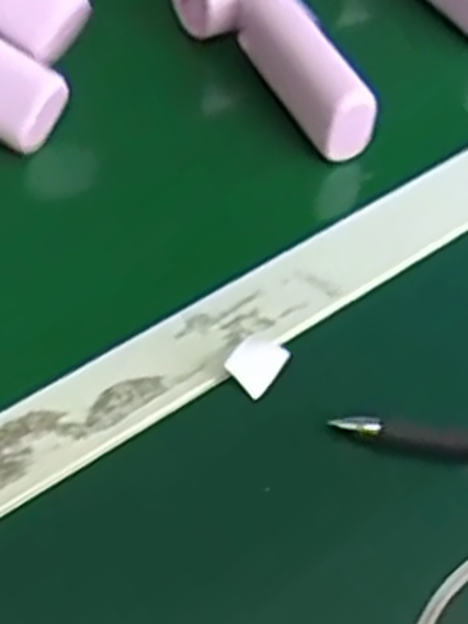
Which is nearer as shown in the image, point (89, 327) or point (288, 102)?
point (288, 102)

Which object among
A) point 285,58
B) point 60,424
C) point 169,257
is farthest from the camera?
point 169,257

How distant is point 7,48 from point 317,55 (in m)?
0.158

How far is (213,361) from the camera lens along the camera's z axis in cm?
42.2

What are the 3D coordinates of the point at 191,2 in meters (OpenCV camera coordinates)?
(-0.025, -0.177, 0.574)

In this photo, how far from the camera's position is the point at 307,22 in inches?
20.67

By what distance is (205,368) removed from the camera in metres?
0.421

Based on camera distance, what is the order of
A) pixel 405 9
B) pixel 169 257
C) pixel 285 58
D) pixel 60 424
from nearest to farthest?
pixel 60 424 → pixel 285 58 → pixel 169 257 → pixel 405 9

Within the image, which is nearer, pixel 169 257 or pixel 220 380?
pixel 220 380

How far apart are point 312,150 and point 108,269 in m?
0.145

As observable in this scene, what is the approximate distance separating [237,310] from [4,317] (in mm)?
215

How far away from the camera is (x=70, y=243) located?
0.598 m

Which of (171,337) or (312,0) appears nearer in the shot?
(171,337)

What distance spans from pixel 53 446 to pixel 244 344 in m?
0.094

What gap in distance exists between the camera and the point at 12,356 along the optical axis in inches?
24.04

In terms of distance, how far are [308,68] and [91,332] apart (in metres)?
0.208

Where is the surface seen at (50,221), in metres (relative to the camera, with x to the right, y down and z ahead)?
(-0.111, -0.054, 0.595)

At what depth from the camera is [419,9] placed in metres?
0.647

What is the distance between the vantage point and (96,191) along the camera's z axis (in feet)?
1.928

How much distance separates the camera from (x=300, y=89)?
520mm

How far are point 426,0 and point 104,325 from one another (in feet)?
0.941

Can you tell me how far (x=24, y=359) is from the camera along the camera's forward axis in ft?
2.007

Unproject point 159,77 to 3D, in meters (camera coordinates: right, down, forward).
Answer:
(-0.046, -0.143, 0.610)
